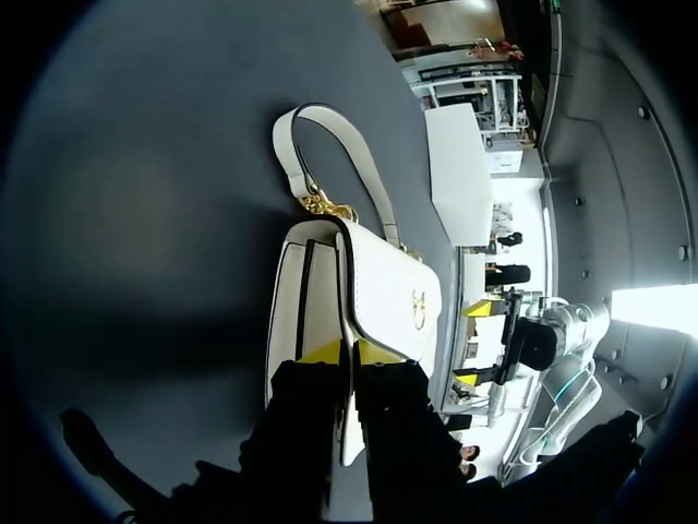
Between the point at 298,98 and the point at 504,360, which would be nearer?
the point at 298,98

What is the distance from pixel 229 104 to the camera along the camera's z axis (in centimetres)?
9.8

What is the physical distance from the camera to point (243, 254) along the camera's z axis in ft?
0.381

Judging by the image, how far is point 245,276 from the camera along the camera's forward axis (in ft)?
0.383

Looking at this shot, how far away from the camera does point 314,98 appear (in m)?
0.161

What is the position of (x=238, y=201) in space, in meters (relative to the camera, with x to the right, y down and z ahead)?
(-0.059, -0.032, 0.112)

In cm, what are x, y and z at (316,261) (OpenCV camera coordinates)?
(-1.8, 0.1, 13.1)

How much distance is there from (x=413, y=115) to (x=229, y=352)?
0.556 meters

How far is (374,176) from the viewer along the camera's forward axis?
21.9cm

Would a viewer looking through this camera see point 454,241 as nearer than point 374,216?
No

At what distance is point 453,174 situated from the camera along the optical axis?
49.0 centimetres

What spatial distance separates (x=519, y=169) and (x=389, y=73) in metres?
4.860

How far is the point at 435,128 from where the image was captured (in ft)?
1.767

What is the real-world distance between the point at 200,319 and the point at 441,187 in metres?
0.540

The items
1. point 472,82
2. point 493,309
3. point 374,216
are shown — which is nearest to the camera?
point 374,216

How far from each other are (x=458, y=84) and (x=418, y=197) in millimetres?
2987

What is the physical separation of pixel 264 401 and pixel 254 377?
20 mm

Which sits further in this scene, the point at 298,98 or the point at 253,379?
the point at 298,98

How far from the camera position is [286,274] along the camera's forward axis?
132 millimetres

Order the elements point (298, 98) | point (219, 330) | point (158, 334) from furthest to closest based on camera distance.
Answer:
1. point (298, 98)
2. point (219, 330)
3. point (158, 334)

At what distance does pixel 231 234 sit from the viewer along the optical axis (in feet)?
0.358

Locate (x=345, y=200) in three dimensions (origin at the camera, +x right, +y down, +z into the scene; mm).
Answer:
(-3, -53, 199)

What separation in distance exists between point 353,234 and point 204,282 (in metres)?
0.079
